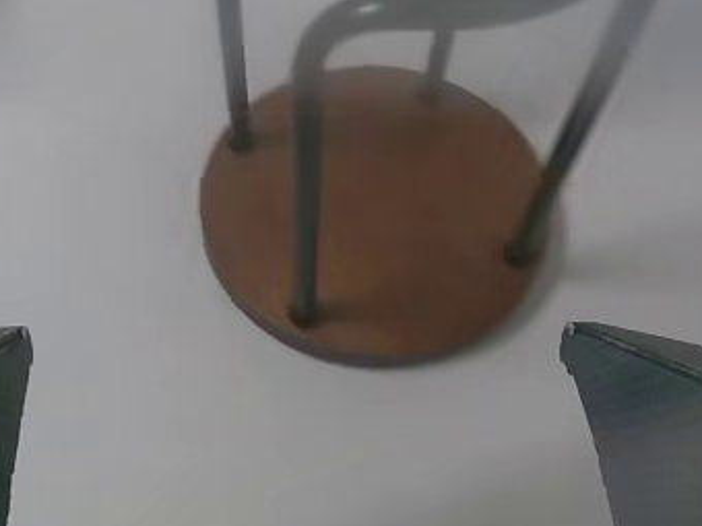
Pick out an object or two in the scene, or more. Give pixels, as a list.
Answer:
- holder (372, 217)

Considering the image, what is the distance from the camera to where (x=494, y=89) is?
272mm

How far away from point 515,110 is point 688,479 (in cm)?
20.0

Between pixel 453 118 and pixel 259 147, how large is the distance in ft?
0.20

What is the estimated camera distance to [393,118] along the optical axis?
26.2 centimetres

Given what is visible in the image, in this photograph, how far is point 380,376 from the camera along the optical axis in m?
0.23

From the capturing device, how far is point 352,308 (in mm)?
230

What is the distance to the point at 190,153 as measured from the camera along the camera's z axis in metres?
0.26

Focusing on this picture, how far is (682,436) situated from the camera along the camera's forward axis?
0.08 m

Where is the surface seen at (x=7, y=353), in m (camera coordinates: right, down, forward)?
(-0.039, 0.010, 0.088)

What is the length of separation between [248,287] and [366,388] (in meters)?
0.04

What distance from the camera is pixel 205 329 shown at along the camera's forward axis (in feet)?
0.76

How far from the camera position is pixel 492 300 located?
0.23m

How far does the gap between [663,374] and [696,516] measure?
1.4 centimetres

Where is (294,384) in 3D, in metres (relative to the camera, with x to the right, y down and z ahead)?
(-0.016, 0.034, 0.225)
